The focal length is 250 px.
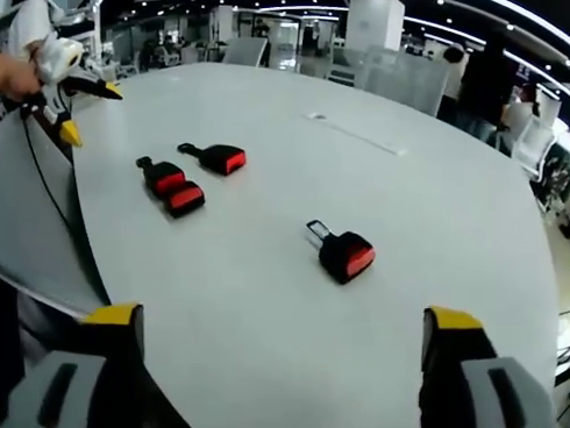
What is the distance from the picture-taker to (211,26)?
498.6cm

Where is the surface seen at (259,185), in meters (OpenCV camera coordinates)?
(-0.038, -0.043, 0.373)

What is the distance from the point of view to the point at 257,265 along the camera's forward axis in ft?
0.857

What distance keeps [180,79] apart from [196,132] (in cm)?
82.9

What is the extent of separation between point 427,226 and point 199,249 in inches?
12.68

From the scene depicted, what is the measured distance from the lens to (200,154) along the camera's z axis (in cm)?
39.8

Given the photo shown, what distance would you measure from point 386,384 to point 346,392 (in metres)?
0.039

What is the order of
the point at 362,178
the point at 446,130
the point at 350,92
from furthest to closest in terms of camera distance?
the point at 350,92 > the point at 446,130 > the point at 362,178

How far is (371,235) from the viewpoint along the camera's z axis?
0.310 m

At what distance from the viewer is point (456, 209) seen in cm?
37.3

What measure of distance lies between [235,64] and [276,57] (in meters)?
4.352

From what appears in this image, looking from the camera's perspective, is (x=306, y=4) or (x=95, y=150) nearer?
(x=95, y=150)

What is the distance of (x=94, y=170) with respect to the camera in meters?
0.377

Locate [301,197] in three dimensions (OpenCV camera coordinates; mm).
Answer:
(25, -25, 360)

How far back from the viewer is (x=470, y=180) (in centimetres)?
47.1

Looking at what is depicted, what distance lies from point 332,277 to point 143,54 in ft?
22.244

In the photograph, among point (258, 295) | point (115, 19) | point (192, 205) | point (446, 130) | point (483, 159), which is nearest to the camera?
point (258, 295)

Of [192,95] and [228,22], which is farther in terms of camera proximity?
[228,22]

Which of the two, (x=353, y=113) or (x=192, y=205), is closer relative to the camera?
(x=192, y=205)

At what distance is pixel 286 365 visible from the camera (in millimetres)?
182

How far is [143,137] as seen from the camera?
491 millimetres

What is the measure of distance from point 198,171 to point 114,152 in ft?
0.776

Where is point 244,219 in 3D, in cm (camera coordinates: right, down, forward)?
(-5.1, 0.7, 31.5)
